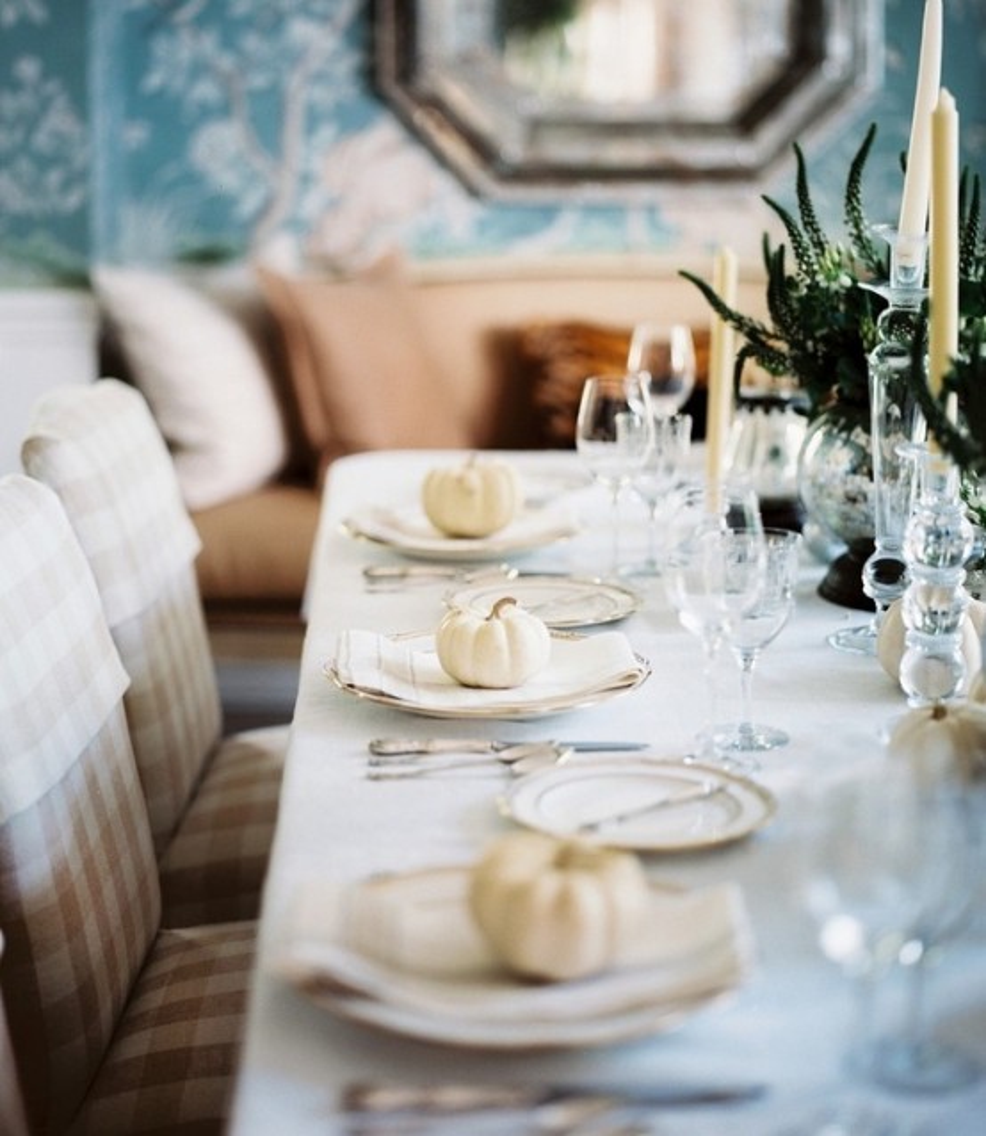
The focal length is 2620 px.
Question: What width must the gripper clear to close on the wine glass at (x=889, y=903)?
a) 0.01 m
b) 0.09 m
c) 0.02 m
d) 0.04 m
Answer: b) 0.09 m

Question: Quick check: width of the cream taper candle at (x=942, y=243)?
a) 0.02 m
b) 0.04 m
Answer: a) 0.02 m

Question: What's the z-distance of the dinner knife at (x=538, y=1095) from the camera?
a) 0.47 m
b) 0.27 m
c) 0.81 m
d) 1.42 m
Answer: d) 1.42 m

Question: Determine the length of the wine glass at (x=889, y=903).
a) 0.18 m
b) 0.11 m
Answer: a) 0.18 m

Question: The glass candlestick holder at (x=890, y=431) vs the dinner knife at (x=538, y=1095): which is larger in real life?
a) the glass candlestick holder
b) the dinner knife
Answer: a) the glass candlestick holder

